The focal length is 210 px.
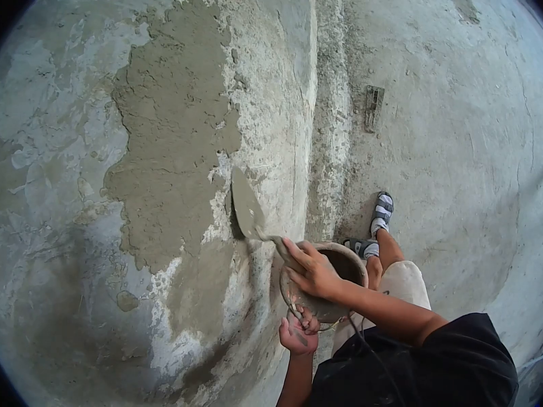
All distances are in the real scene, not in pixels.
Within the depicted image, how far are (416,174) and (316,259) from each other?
37.71 inches

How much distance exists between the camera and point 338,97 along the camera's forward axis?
1.032m

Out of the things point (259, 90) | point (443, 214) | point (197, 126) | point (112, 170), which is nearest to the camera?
point (112, 170)

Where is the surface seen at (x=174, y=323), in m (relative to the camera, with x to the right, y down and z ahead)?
(-0.168, 0.203, 0.285)

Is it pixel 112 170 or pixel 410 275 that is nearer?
pixel 112 170

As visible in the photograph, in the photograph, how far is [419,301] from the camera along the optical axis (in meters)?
0.432

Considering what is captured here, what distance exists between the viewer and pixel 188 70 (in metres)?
0.245

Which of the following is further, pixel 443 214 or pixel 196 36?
pixel 443 214

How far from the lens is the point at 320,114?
1070mm

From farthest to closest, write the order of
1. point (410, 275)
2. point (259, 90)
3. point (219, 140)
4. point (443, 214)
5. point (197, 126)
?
point (443, 214)
point (410, 275)
point (259, 90)
point (219, 140)
point (197, 126)

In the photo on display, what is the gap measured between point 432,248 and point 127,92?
1469 millimetres

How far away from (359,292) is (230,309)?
306mm

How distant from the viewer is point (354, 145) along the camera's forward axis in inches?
42.85

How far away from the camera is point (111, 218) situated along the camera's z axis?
7.34 inches

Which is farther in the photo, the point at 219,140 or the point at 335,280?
the point at 335,280

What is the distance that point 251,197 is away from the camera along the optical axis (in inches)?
17.81

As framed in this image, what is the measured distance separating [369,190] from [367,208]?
10.5cm

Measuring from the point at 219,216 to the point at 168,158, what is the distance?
0.162m

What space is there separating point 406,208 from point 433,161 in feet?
1.065

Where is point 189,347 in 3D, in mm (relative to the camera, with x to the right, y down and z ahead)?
(-166, 281, 318)

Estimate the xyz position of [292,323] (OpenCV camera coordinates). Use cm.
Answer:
(4.8, 28.4, 43.4)

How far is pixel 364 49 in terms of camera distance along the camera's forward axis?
911 mm

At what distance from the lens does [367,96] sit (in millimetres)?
993
